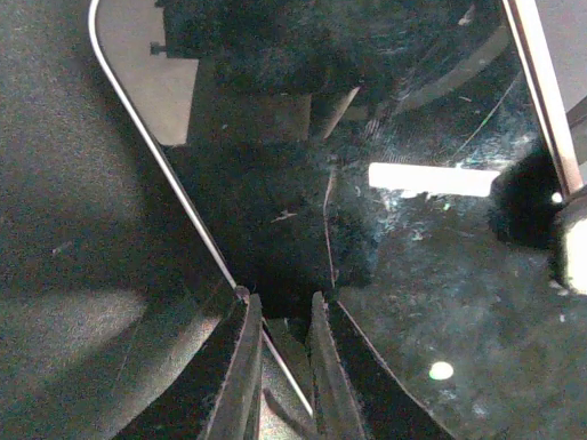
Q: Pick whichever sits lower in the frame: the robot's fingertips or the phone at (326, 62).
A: the robot's fingertips
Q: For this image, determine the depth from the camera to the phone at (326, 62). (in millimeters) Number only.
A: 93
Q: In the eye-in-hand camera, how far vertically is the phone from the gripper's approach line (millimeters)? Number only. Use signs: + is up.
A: 51
